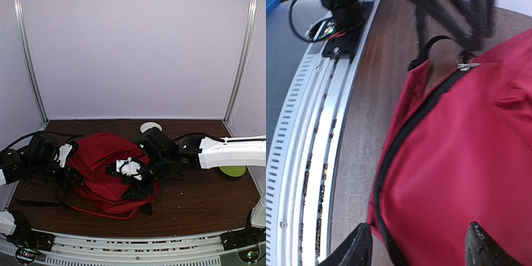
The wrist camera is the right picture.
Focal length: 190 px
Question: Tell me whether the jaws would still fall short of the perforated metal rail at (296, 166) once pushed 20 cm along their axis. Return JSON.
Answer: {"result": false}

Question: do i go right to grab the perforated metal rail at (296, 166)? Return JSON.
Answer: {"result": false}

